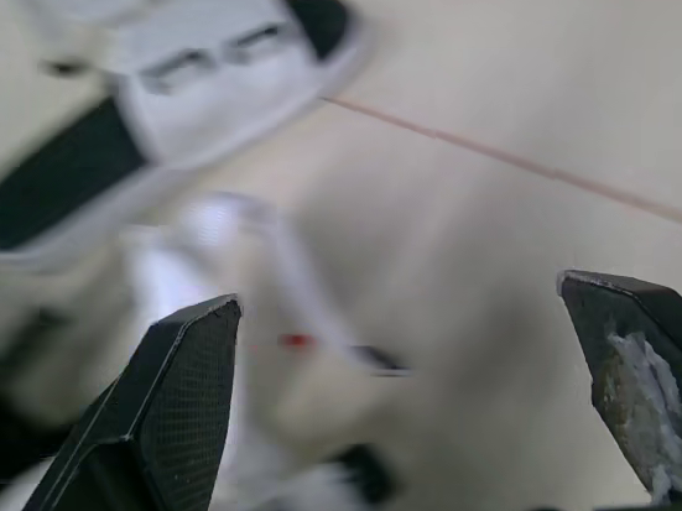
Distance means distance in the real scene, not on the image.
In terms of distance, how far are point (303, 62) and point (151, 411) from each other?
24.8 centimetres

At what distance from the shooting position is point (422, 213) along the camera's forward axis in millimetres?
235

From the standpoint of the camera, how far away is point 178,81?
26.0 centimetres

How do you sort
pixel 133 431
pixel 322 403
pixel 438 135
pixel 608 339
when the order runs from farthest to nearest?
pixel 438 135 → pixel 322 403 → pixel 608 339 → pixel 133 431

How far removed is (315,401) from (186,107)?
0.173 meters

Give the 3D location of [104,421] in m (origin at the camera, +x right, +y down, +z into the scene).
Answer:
(-0.030, 0.021, 0.061)

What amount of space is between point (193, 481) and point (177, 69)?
0.238 metres

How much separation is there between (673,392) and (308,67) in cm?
25.6

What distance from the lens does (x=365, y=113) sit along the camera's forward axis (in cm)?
28.4

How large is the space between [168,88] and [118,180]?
0.197ft

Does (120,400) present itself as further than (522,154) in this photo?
No

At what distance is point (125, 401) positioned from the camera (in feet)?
0.209

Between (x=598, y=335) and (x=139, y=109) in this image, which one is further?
(x=139, y=109)

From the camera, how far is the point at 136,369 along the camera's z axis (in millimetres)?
69

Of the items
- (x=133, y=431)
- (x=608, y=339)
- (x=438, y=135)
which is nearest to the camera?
(x=133, y=431)

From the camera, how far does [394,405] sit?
0.186 metres

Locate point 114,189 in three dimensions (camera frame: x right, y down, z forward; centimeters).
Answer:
(-12.8, -3.7, 28.0)

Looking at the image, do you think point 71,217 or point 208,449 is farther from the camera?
point 71,217

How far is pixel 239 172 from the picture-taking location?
0.279 meters

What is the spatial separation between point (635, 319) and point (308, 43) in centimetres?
25.3

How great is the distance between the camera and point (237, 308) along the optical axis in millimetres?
107

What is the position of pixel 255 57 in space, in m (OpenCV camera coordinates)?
(-0.046, -0.106, 0.264)

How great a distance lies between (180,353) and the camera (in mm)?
72
